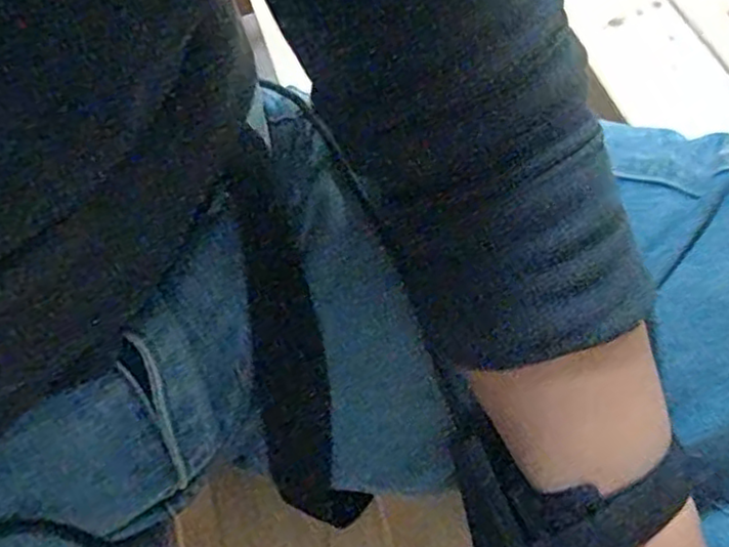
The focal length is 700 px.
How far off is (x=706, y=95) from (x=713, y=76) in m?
0.017

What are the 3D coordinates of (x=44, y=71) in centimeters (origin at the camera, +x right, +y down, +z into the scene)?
(-13.5, -8.8, 31.9)

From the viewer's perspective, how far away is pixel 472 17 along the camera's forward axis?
254 millimetres

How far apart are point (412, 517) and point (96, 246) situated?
22.9 cm

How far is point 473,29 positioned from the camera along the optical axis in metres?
0.256

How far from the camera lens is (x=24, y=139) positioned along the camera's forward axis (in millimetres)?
326

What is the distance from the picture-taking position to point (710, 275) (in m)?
0.292

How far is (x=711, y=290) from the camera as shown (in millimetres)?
292

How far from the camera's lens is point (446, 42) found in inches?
10.55

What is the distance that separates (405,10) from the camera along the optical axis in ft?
0.898

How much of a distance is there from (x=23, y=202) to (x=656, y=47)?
493mm

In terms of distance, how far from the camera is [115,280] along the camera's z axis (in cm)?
34.2

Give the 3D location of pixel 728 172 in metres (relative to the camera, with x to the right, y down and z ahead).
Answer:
(0.161, -0.045, 0.292)

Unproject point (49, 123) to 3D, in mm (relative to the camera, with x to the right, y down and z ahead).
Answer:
(-135, -67, 325)

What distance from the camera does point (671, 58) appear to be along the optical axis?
54.7cm
